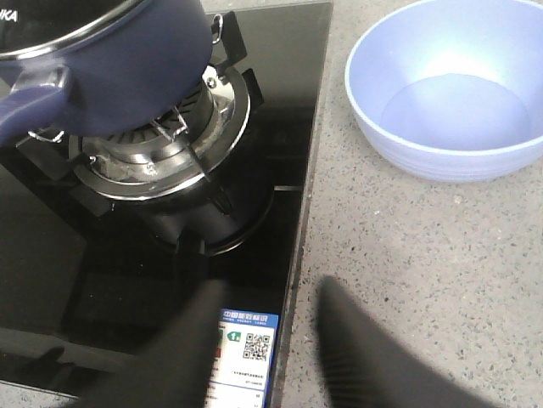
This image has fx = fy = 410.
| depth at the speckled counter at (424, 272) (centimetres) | 27.7 |
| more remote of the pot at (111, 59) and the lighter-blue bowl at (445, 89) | lighter-blue bowl |
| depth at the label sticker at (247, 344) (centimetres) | 27.2 |
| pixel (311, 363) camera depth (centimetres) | 26.2 |
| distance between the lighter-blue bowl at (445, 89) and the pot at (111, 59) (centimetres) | 25.3 |
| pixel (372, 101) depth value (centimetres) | 32.8 |
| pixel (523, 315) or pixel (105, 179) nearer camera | pixel (523, 315) |
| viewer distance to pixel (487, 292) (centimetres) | 26.2 |
